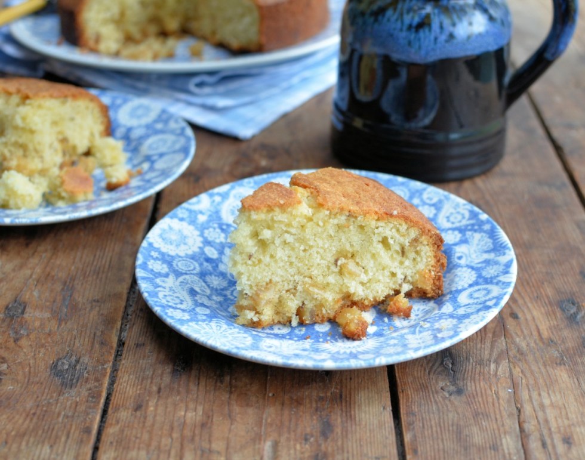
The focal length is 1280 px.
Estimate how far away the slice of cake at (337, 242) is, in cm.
55.1
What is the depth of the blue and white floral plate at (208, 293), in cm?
55.4
